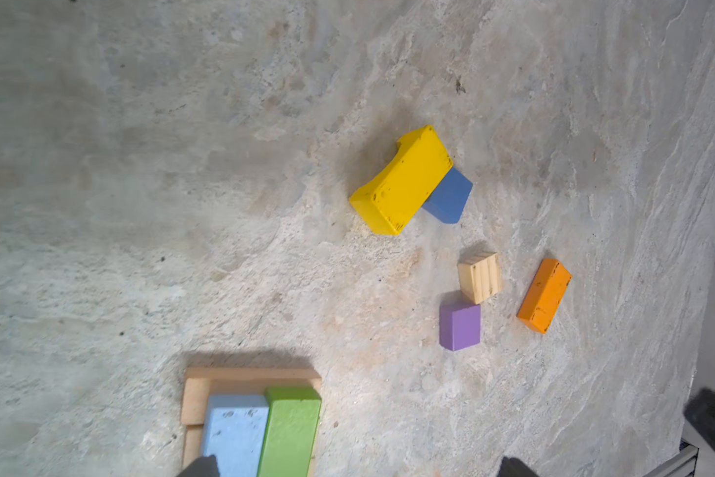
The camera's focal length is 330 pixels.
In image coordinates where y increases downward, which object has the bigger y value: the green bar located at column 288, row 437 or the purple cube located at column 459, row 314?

The green bar

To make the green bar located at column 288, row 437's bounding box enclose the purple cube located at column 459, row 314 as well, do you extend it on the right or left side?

Right

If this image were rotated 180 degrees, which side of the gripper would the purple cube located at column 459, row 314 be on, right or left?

Left

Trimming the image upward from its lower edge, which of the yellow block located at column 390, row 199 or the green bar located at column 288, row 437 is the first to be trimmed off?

The green bar

